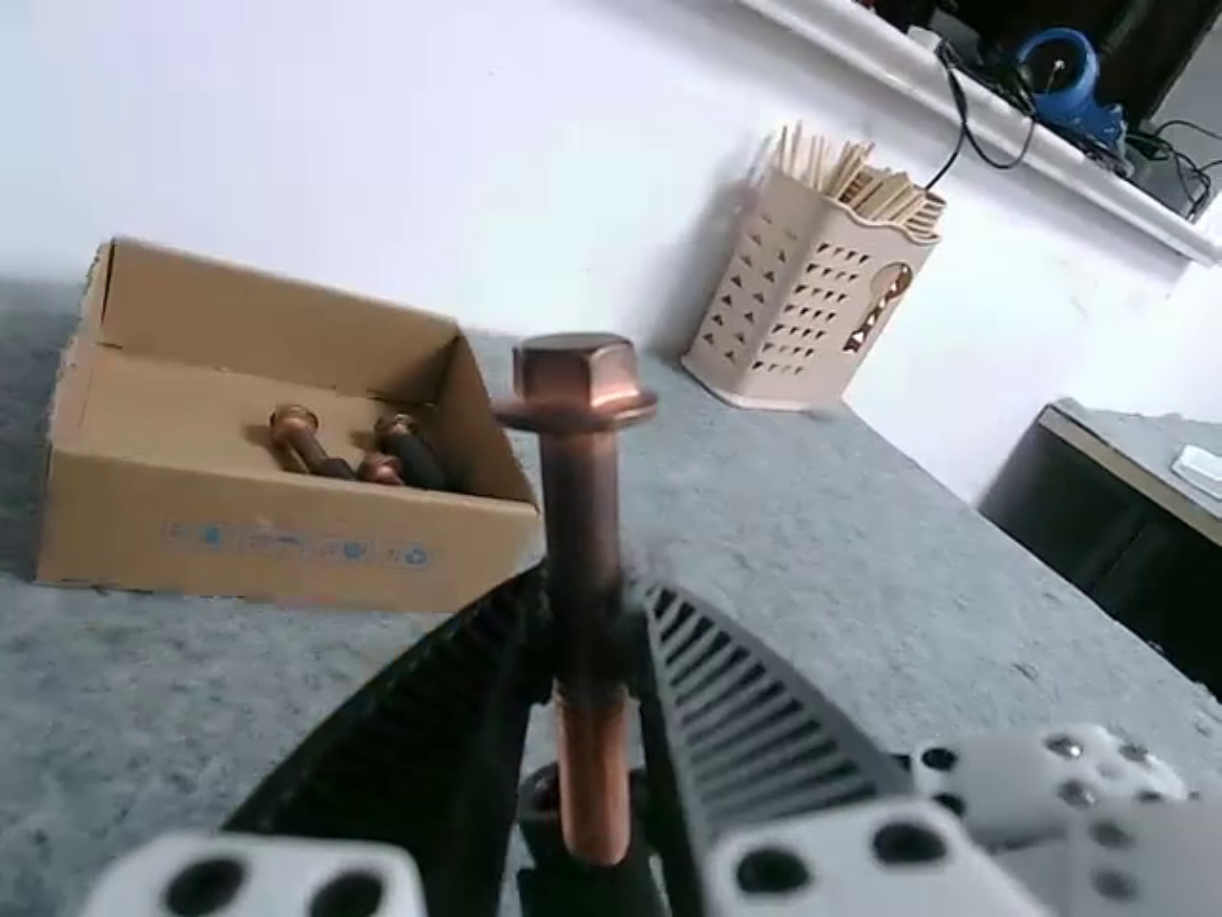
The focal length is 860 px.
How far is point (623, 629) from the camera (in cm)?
11.4
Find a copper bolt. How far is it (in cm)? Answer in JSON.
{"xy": [575, 612], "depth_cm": 11.4}
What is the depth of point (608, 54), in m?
0.501
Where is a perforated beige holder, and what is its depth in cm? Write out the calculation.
Location: (810, 297)
Opposite edges: (762, 406), (849, 211)
Size in the image = sqrt((849 - 762)^2 + (406 - 211)^2) = 214 px
True size ≈ 15.2 cm
Depth = focal length * true size / size in the image = 860 * 15.2 / 214 = 61.1 cm
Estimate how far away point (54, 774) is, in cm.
21.5
